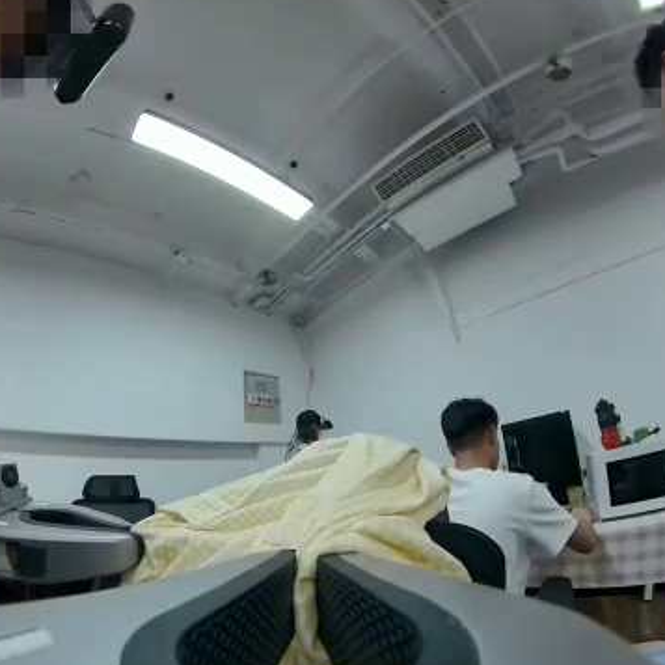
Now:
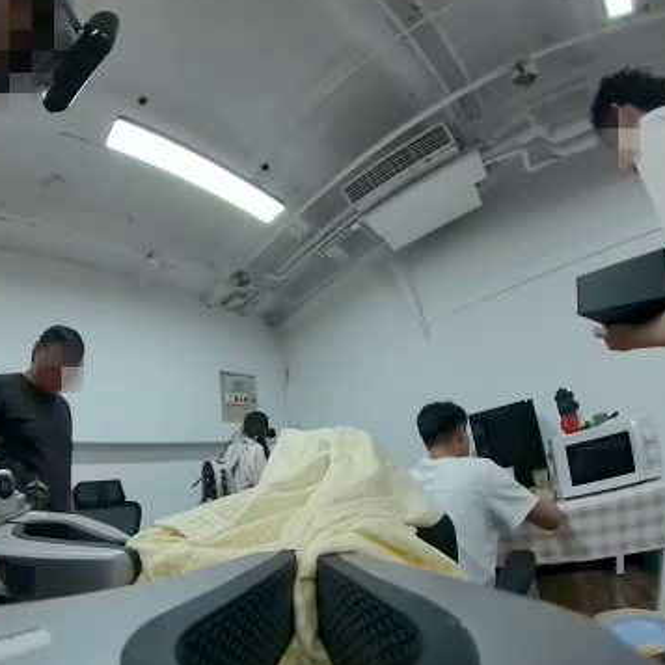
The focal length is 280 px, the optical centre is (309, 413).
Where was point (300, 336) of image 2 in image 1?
[327, 338]
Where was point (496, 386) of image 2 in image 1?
[532, 395]
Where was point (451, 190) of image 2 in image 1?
[485, 189]
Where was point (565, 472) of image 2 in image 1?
[604, 491]
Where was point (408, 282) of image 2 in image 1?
[440, 284]
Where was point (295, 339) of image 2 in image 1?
[321, 341]
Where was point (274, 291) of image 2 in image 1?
[301, 291]
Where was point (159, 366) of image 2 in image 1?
[183, 363]
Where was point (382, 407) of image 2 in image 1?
[409, 411]
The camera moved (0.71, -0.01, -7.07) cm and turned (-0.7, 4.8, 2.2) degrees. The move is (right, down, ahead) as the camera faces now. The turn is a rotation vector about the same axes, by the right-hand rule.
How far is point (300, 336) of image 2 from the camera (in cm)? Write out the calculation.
Same point in image 1: (327, 338)
Lens distortion: small
Without the rotation = (327, 338) rotated by (0.7, -4.8, -2.2) degrees = (301, 334)
Disparity in y = 334 - 336 = -2 px, too small to triangulate
Depth by eye ≈ 338.1 cm
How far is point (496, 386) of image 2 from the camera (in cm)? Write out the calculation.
Same point in image 1: (532, 395)
Lens distortion: too large to triangulate
Depth by eye ≈ 190.9 cm
